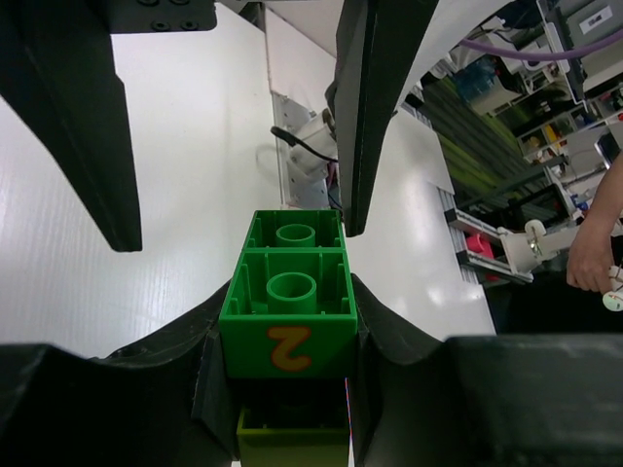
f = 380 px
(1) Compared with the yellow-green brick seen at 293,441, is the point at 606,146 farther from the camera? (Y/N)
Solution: Y
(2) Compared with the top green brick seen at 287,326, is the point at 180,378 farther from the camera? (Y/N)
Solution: N
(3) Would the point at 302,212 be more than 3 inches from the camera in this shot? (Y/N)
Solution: Y
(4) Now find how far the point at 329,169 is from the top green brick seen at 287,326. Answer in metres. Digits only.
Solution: 0.523
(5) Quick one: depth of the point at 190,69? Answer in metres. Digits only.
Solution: 0.498
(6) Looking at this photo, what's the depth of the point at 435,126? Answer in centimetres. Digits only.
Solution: 367.7
